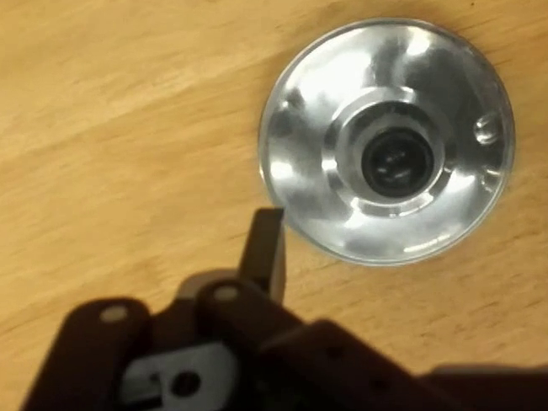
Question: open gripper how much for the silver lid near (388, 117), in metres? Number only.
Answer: 0.094

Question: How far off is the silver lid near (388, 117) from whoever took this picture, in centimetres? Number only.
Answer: 21.6

